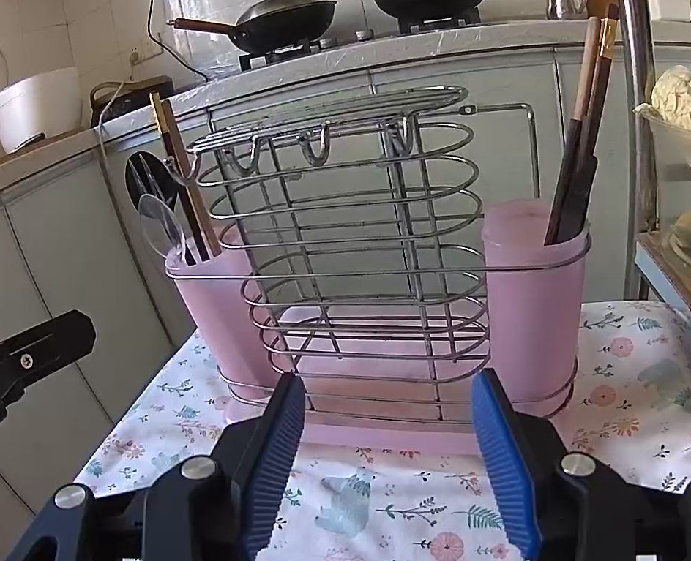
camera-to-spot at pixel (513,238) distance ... 8 inches
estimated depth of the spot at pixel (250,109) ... 38 inches
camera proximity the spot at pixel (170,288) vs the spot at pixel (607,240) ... the spot at pixel (607,240)
